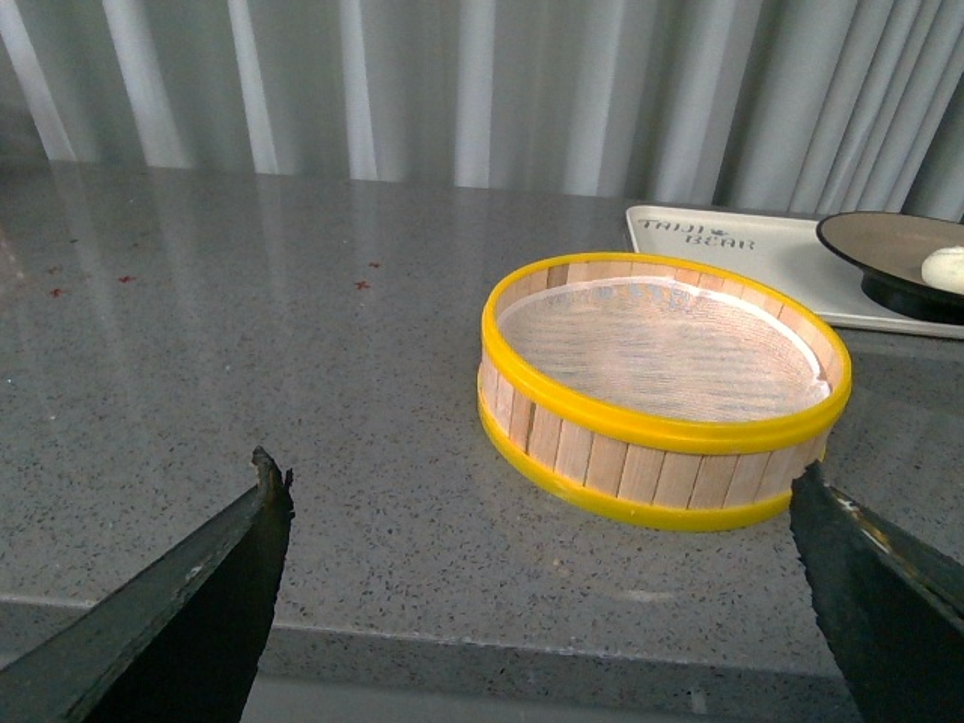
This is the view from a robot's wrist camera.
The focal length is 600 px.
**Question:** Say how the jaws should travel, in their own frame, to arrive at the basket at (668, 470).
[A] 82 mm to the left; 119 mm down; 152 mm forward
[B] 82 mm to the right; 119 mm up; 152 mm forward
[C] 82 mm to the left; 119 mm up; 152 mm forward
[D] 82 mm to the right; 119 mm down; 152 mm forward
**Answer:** D

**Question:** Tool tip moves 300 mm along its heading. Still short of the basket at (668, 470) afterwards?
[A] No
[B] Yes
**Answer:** A

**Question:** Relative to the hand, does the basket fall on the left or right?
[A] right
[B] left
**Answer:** A

